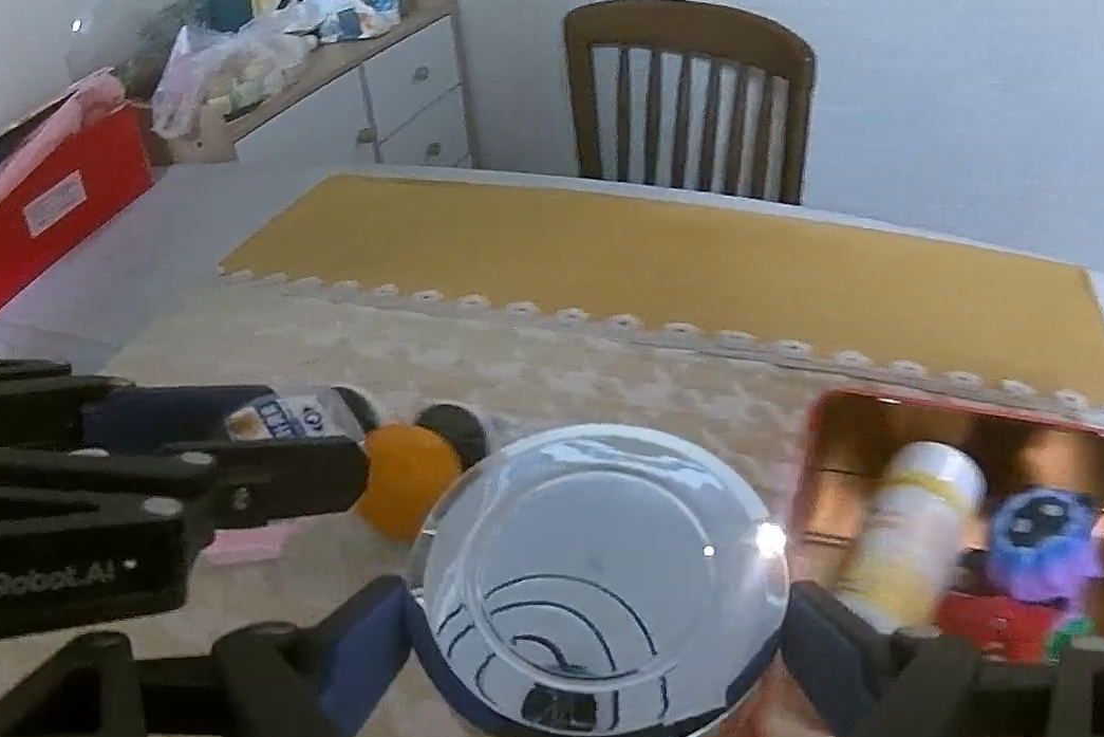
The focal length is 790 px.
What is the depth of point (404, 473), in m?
0.345
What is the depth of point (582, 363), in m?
0.459
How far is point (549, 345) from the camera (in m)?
0.476
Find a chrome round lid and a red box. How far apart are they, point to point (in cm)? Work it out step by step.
Chrome round lid: pixel (597, 582), depth: about 12.6 cm
Red box: pixel (92, 176), depth: about 67.2 cm
Offset across the image: about 59.4 cm
Depth offset = 67.2 - 12.6 = 54.6 cm
Straight-line distance = sqrt(offset across the image^2 + depth offset^2) = sqrt(59.4^2 + 54.6^2) = 80.7 cm
